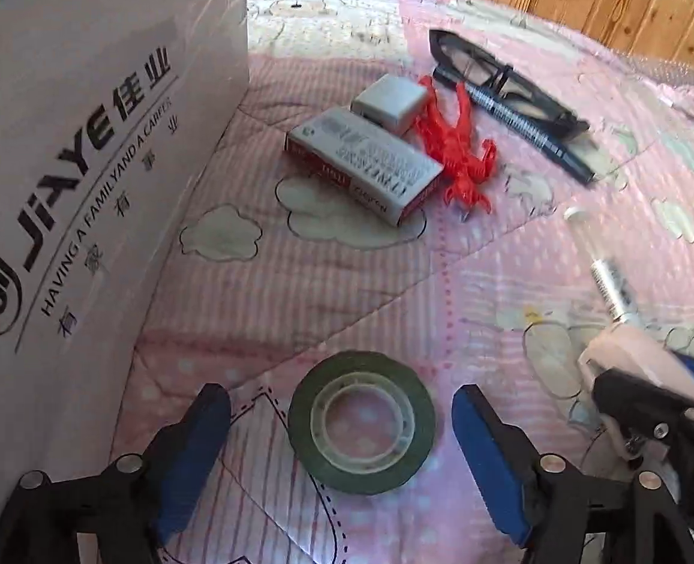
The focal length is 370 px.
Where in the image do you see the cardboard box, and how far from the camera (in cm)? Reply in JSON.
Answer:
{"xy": [41, 155], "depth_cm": 6.0}

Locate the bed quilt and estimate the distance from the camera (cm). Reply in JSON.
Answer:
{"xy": [551, 257], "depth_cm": 16.5}

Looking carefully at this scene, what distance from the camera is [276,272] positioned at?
14.5 cm

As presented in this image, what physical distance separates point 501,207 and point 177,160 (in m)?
0.158

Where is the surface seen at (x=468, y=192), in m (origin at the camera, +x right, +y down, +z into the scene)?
(0.058, -0.043, 0.165)

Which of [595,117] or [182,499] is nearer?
[182,499]

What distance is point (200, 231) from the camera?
0.498 ft

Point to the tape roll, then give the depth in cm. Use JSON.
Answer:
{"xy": [362, 422], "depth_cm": 11.8}

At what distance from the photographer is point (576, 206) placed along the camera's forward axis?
0.617ft

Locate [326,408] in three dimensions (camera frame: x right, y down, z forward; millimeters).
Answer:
(-7, 42, 118)

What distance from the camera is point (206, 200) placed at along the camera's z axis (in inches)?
6.34

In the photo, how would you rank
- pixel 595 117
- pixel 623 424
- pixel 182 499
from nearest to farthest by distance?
1. pixel 182 499
2. pixel 623 424
3. pixel 595 117

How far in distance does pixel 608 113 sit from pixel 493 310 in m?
0.299

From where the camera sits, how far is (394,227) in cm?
16.2

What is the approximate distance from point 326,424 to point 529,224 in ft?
0.464

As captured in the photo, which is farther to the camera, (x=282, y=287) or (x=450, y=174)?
(x=450, y=174)

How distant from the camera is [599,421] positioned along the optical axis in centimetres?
12.4

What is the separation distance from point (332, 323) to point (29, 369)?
0.103 metres

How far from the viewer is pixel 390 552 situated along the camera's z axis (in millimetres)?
95

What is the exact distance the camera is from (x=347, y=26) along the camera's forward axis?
0.928 feet
